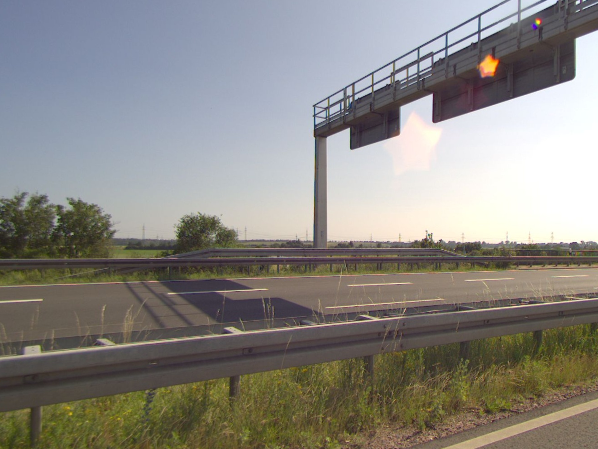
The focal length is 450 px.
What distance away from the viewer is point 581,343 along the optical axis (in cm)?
530

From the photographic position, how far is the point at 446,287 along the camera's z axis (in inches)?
573

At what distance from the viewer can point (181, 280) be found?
1559 centimetres

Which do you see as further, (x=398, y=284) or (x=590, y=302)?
(x=398, y=284)

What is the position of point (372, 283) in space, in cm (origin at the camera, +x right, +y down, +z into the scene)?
(258, 199, 1539)

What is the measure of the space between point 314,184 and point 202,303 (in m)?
11.6

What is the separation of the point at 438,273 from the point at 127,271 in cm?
1295

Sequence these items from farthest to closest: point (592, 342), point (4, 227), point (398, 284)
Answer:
point (4, 227) > point (398, 284) > point (592, 342)

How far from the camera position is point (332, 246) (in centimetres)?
2062

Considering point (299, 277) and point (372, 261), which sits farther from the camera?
point (372, 261)

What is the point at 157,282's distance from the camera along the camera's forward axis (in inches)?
605

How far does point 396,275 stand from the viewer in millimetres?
18556

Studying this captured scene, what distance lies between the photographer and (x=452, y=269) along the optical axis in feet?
71.5

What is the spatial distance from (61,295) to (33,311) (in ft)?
7.78

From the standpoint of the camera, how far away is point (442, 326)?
14.1 ft

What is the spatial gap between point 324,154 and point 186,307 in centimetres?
1317

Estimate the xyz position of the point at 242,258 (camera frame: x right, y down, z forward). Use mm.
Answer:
(-2274, 1327, 18545)

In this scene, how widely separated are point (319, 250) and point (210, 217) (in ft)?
19.1

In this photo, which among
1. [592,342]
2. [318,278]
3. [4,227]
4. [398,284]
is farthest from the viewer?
[4,227]

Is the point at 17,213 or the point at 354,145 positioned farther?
the point at 17,213

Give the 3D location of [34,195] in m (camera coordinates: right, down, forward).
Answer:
(-12.22, -1.27, 22.24)

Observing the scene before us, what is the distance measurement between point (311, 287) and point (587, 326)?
9.22 meters

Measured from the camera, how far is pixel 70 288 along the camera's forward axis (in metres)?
13.4
